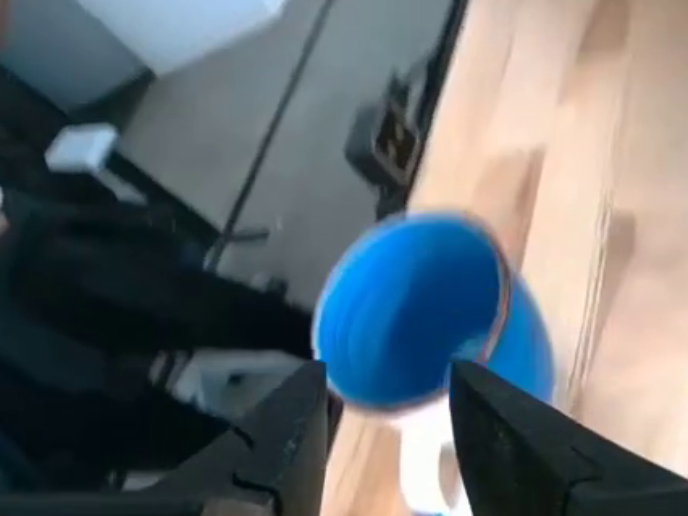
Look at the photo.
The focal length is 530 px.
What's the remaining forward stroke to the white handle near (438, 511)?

5.7cm

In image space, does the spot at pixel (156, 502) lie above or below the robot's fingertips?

below

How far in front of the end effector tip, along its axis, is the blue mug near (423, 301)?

14.6cm

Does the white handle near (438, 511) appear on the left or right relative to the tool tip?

right

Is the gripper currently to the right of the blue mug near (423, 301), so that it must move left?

no

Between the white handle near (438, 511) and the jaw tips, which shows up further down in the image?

the white handle near (438, 511)

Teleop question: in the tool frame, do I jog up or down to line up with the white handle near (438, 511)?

down

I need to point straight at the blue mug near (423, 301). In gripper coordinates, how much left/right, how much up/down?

3.0cm right / 3.9cm down

